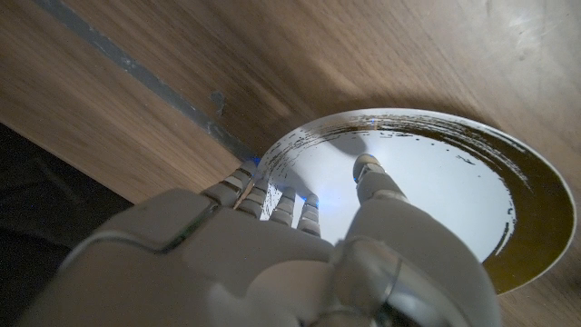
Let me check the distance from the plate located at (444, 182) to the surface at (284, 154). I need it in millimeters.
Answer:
117mm
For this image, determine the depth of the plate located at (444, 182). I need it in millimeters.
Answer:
146mm
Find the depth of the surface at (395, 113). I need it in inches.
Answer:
5.0in
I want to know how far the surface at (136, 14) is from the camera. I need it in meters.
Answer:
0.132m
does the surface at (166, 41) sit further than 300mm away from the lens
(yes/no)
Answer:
no
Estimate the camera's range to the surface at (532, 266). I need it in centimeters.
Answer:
17.1cm
